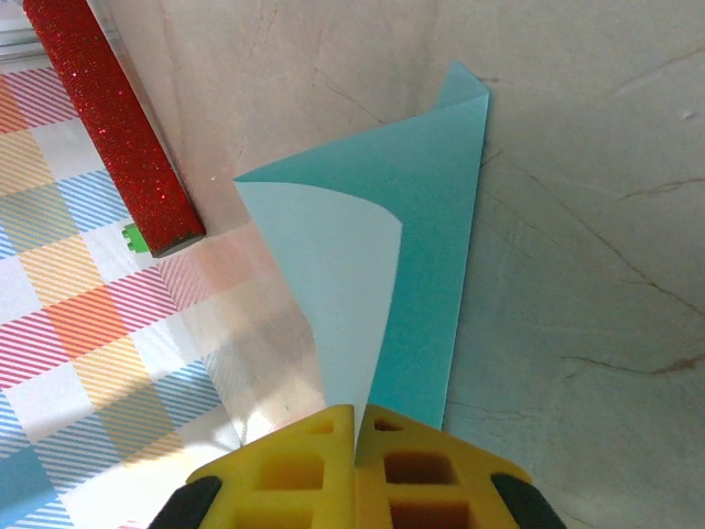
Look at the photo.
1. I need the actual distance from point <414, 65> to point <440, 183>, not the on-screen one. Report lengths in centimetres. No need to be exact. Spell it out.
three centimetres
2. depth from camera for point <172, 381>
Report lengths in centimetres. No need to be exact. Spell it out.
seventy-one centimetres
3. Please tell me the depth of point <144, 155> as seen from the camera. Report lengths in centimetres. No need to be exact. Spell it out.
twenty-nine centimetres
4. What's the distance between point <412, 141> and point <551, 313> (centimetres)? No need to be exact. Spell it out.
five centimetres
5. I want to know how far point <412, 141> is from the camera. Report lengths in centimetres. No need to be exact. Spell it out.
nine centimetres
